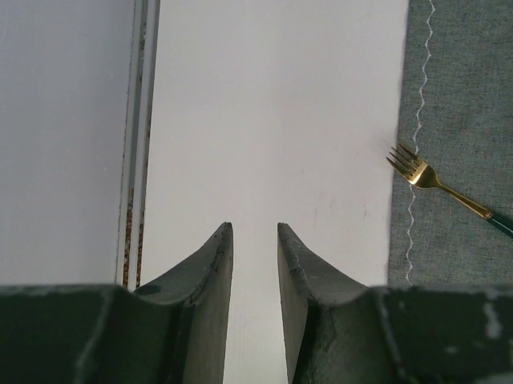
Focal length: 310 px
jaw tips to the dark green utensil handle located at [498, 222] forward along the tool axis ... 0.08 meters
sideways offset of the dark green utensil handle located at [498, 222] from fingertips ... right by 0.23 meters
